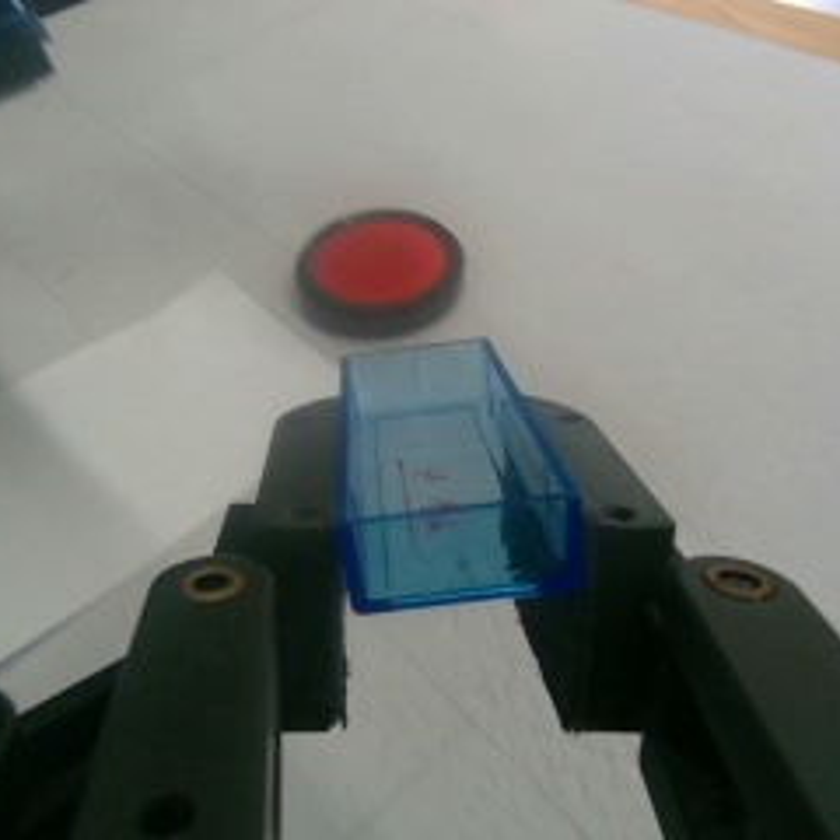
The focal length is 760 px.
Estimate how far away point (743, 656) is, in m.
0.060
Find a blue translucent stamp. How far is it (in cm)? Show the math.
Pixel: (460, 498)
Endpoints: (342, 483), (561, 463)
Size in the image = √((561 − 342)² + (483 − 463)²) = 220 px
Actual size ≈ 2.4 cm
Distance from the camera = focal length × actual size / size in the image = 760 × 2.4 / 220 = 8.3 cm
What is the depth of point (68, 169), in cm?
40.2
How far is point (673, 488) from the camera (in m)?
0.241
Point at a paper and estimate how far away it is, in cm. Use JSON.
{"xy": [85, 467], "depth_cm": 27.0}
